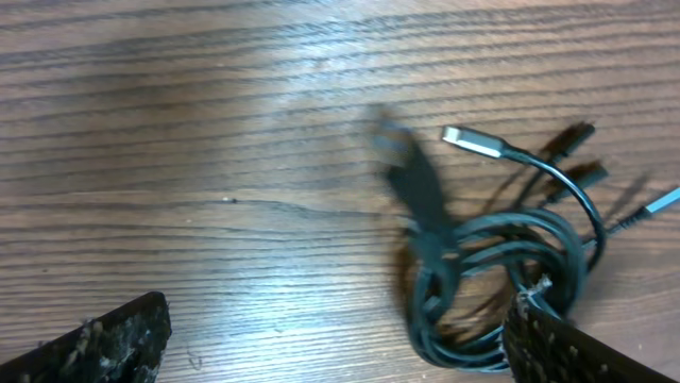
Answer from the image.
### Is the small connector located at (x=471, y=139) still farther away than 0.05 meters along the line the tool tip is pointing? Answer yes or no.
Yes

### How far left/right must the TCP travel to sit in line with the small connector located at (x=471, y=139), in meters?
Right by 0.069 meters

### How far above or below the gripper's pointing line does the small connector located at (x=471, y=139) sit in the in-hand camera, in meters?
Up by 0.017 meters

